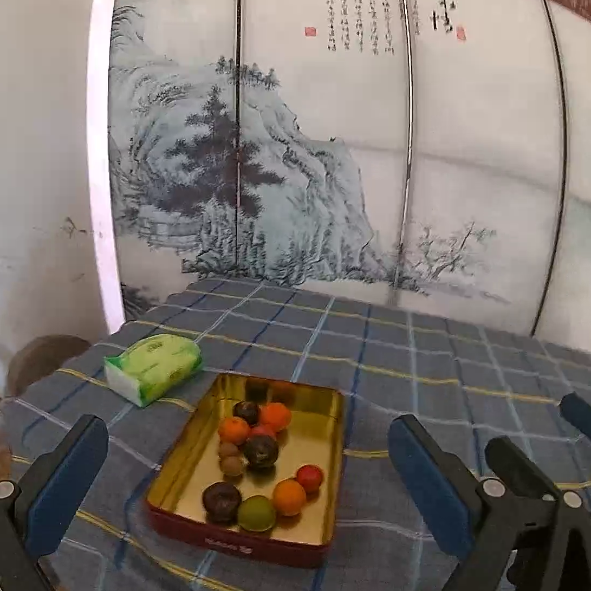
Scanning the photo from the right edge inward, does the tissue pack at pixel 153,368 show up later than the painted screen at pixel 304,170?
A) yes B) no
A) yes
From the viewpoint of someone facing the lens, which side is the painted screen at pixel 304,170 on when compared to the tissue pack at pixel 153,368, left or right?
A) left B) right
A) left
